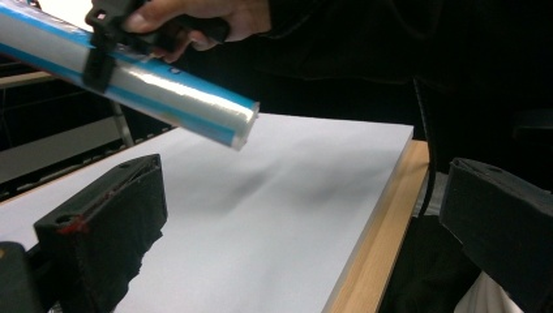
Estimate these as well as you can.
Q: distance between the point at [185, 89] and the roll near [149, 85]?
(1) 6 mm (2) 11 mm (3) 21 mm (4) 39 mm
4
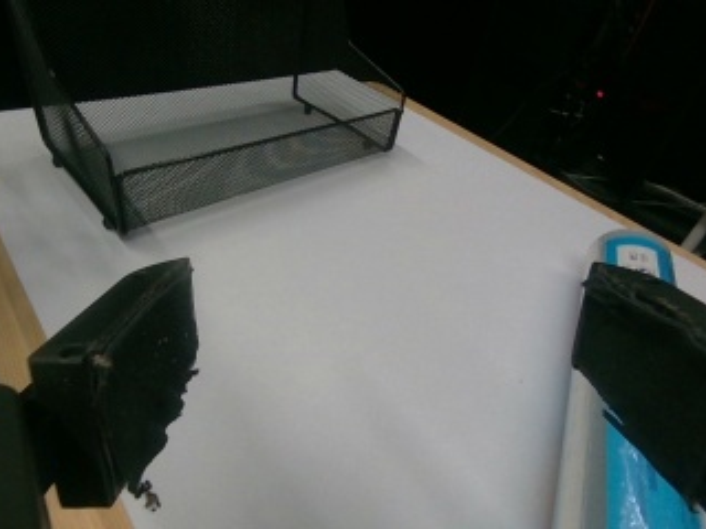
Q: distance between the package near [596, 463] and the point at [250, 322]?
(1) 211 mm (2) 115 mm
1
